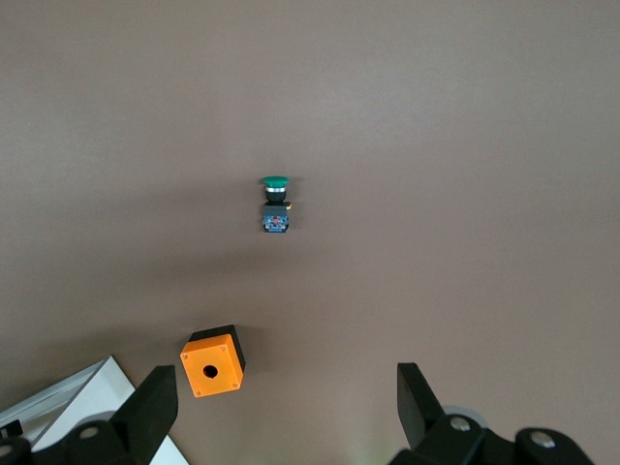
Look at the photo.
- Hey, how wide's the orange box? (in mm)
- Maybe 90 millimeters.
- How much distance separates the camera from the orange box? (in mm)
- Somewhere near 554 millimeters.
